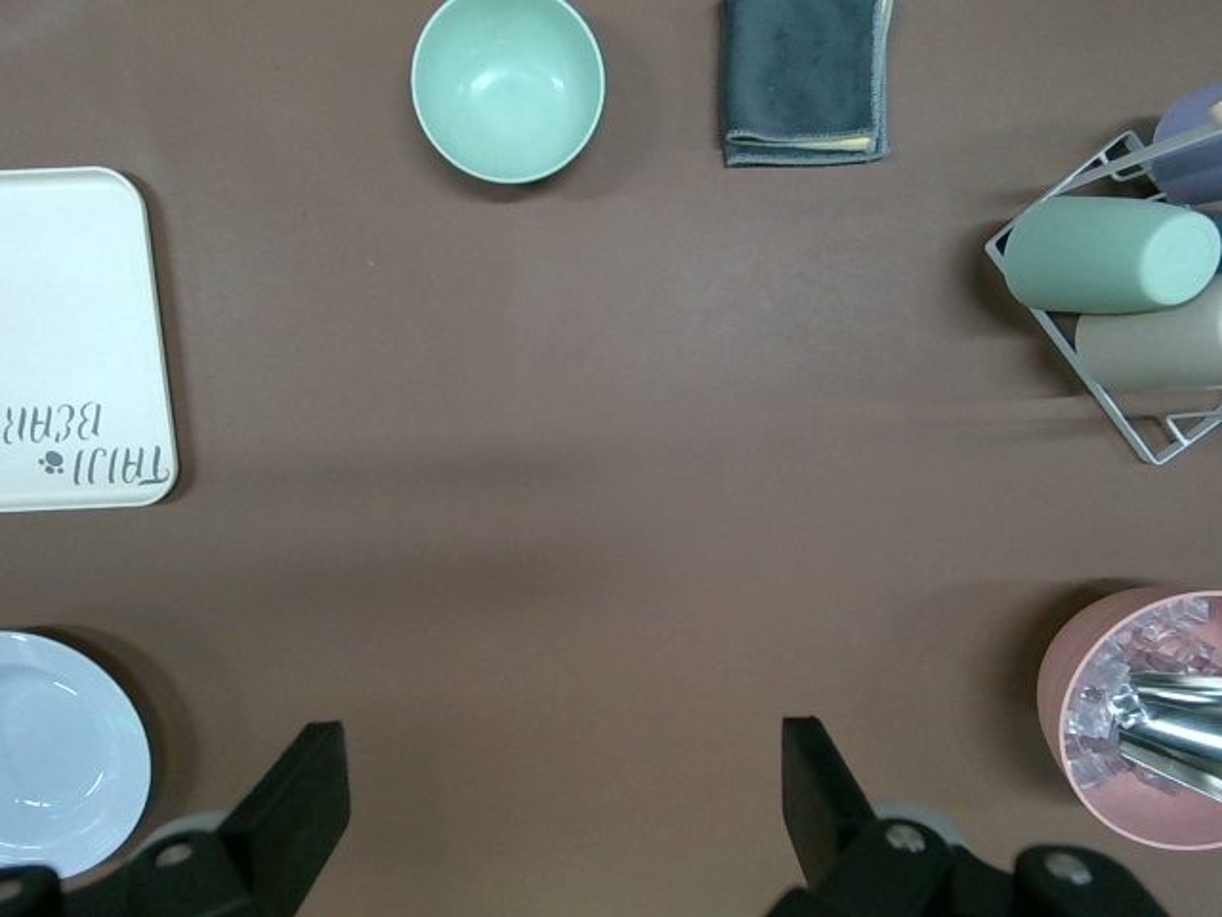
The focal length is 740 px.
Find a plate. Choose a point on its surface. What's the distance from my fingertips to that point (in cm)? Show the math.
Where the fingertips would meet: at (567, 730), depth: about 16.4 cm
Plate: at (73, 744), depth: about 62.5 cm
Forward = object depth - fingertip depth = 62.5 - 16.4 = 46.1 cm
Right of the fingertips: about -45.3 cm
Down from the fingertips: about 18.2 cm
Straight-line distance = sqrt(forward^2 + right^2 + down^2) = sqrt(46.1^2 + (-45.3)^2 + 18.2^2) = 67.1 cm
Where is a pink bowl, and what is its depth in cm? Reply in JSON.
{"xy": [1186, 820], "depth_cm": 56.7}
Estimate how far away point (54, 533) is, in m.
0.615
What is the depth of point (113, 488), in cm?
60.6
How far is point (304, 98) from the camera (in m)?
0.567
